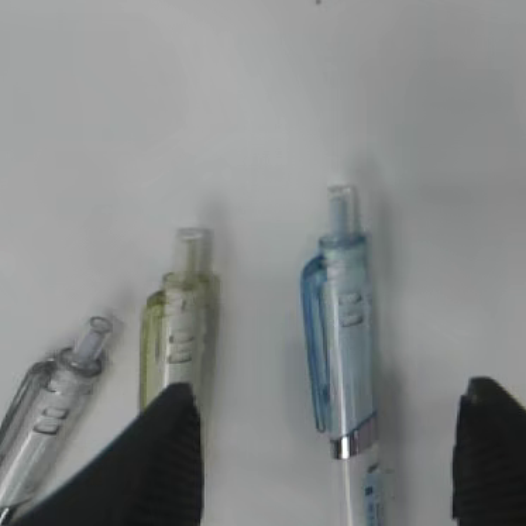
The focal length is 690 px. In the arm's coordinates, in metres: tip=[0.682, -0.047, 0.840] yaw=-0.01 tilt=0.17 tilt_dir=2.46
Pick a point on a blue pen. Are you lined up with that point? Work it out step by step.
Blue pen: pixel (337, 313)
Going straight down, the gripper lands at: (343, 311)
Gap right in the image ≈ -0.002 m
Gap up in the image ≈ -0.001 m
Image right, in the arm's axes = (cos(yaw), sin(yaw)) = (cos(-0.01), sin(-0.01)) = (1.000, -0.010)
Image up, in the arm's axes = (-sin(yaw), cos(yaw)) = (0.010, 1.000)
Move = gap right * image right + gap up * image up = -0.002 * (1.000, -0.010) + (-0.001) * (0.010, 1.000) = (-0.002, -0.001) m
New position = tip + move = (0.682, -0.047) + (-0.002, -0.001) = (0.680, -0.048) m
Distance to move = sqrt((-0.002)^2 + (-0.001)^2) = 0.002 m
Lined up (within 0.02 m)? 0.002 < 0.02, so yes
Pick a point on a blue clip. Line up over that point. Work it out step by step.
Blue clip: pixel (313, 274)
Going straight down, the gripper lands at: (343, 311)
Gap right in the image ≈ -0.007 m
Gap up in the image ≈ 0.008 m
Image right, in the arm's axes = (cos(yaw), sin(yaw)) = (cos(-0.01), sin(-0.01)) = (1.000, -0.010)
Image up, in the arm's axes = (-sin(yaw), cos(yaw)) = (0.010, 1.000)
Move = gap right * image right + gap up * image up = -0.007 * (1.000, -0.010) + 0.008 * (0.010, 1.000) = (-0.007, 0.008) m
New position = tip + move = (0.682, -0.047) + (-0.007, 0.008) = (0.675, -0.039) m
Distance to move = sqrt((-0.007)^2 + 0.008^2) = 0.011 m
Lined up to begin with (within 0.02 m)? 0.011 < 0.02, so yes
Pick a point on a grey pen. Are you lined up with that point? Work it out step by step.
Grey pen: pixel (55, 387)
Going straight down, the gripper lands at: (343, 311)
Gap right in the image ≈ -0.069 m
Gap up in the image ≈ -0.021 m
Image right, in the arm's axes = (cos(yaw), sin(yaw)) = (cos(-0.01), sin(-0.01)) = (1.000, -0.010)
Image up, in the arm's axes = (-sin(yaw), cos(yaw)) = (0.010, 1.000)
Move = gap right * image right + gap up * image up = -0.069 * (1.000, -0.010) + (-0.021) * (0.010, 1.000) = (-0.069, -0.020) m
New position = tip + move = (0.682, -0.047) + (-0.069, -0.020) = (0.613, -0.067) m
Distance to move = sqrt((-0.069)^2 + (-0.020)^2) = 0.072 m
Lined up (within 0.02 m)? 0.072 >= 0.02, so no
